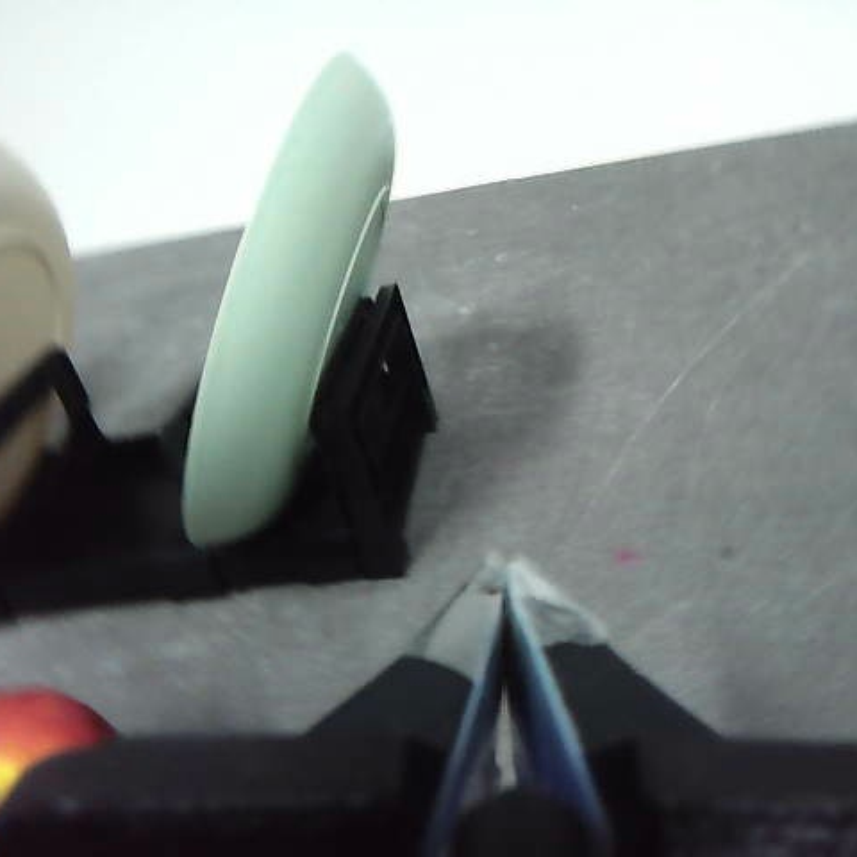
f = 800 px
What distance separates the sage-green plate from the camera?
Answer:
Approximately 24.6 cm
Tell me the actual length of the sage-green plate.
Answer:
Approximately 17.9 cm
